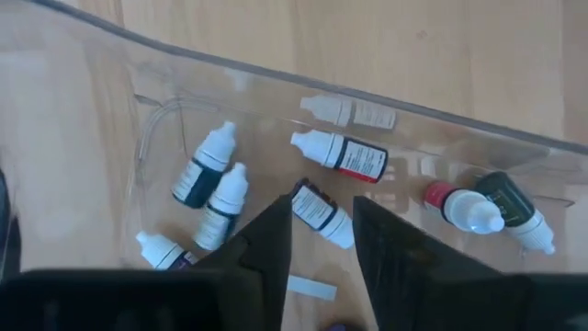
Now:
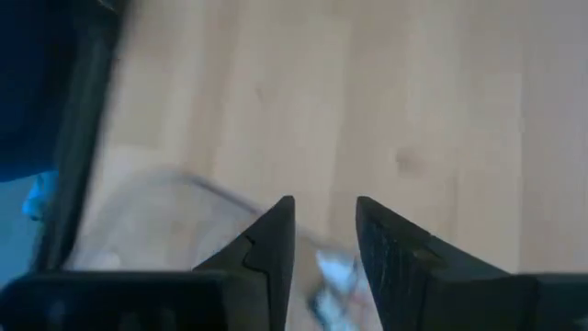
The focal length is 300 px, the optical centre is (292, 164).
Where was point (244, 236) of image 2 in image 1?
on the gripper
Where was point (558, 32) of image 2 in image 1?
out of view
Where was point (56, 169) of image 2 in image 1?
out of view
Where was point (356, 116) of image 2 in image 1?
out of view
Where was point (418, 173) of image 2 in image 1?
out of view
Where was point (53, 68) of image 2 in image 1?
out of view
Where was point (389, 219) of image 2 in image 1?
on the gripper
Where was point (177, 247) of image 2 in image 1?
[120, 164]
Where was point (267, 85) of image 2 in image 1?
out of view
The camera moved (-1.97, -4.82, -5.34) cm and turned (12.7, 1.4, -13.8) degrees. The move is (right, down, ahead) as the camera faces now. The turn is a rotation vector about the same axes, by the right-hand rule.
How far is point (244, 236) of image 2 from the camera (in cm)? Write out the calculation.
Match in image 1: it moves with the camera, so can't triangulate
Estimated depth ≈ 7.4 cm
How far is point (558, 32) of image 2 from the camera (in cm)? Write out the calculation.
Match in image 1: out of view, so can't triangulate
Estimated depth ≈ 24.1 cm
